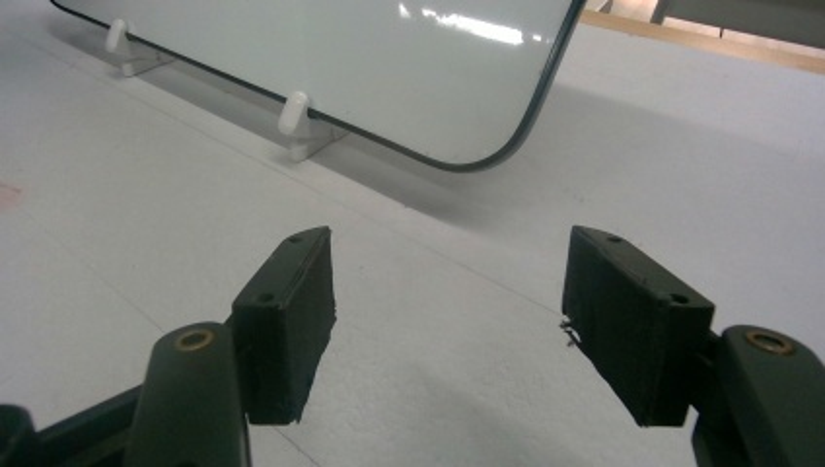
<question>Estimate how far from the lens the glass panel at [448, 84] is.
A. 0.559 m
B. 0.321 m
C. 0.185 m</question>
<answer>C</answer>
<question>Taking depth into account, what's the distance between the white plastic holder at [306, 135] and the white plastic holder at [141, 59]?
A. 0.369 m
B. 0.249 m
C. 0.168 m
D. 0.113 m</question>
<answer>C</answer>
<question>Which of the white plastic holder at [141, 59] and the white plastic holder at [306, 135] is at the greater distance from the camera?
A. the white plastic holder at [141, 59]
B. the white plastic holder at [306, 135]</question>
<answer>A</answer>
